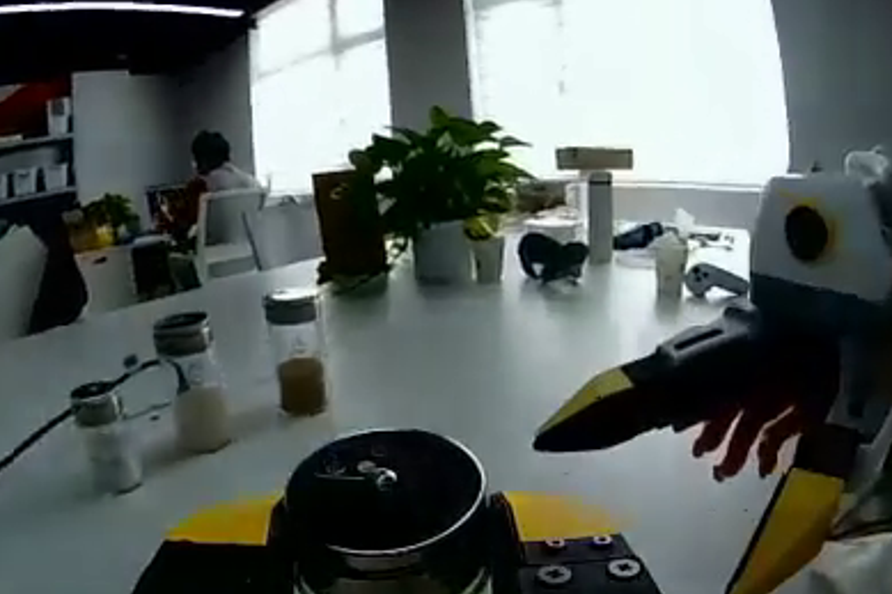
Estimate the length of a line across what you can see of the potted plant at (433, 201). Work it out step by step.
Physical size ≈ 29.0 cm
Edge pixels: (384, 225), (512, 163)
Size in the image = sqrt((512 - 384)^2 + (225 - 163)^2) = 142 px
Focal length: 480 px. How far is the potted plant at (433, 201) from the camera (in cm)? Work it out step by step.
Depth = focal length * physical size / size in the image = 480 * 29.0 / 142 = 98.0 cm
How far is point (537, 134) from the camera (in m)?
2.454
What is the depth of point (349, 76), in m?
3.261
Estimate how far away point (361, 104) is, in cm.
324.7
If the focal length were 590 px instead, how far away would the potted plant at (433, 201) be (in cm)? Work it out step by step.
Depth = focal length * physical size / size in the image = 590 * 29.0 / 142 = 120.5 cm
